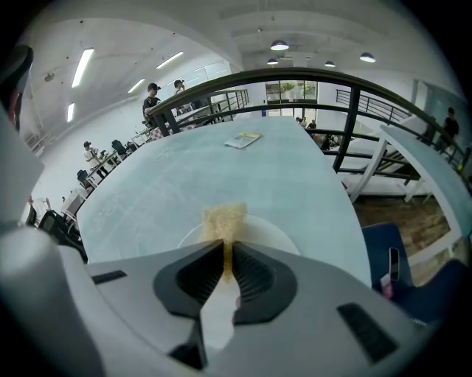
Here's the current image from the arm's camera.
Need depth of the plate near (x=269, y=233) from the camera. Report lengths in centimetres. 12.2 cm.
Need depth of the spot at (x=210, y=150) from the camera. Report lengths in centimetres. 34.2 cm.
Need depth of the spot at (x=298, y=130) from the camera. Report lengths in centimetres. 32.3 cm.
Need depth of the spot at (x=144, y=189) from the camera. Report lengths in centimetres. 27.5 cm.
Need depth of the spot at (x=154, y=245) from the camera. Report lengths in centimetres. 15.0 cm.
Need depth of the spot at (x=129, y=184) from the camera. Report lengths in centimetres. 33.0 cm.
